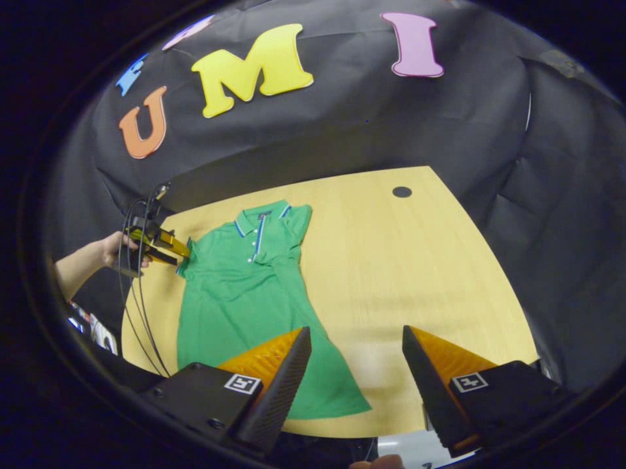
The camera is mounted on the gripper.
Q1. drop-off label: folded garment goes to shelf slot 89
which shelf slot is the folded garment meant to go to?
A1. it goes to shelf slot 89.

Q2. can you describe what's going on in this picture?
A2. a green polo-style garment with a collar is laid out on a light wooden table, and a hand on the left is using a hand-held gripper at its sleeve. another pair of gripper jaws is in the foreground. black fabric hangs behind the table with big colorful letters on it.

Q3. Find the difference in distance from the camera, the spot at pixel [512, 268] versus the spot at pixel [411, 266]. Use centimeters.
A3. 22.9 cm

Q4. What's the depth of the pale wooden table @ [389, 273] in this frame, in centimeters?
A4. 35.8 cm

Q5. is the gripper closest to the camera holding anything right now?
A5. no, its jaws are open with nothing held between them.

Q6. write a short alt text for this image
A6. wide-angle gripper view of a green collared garment spread on a wooden table in front of a black backdrop with colorful letters.

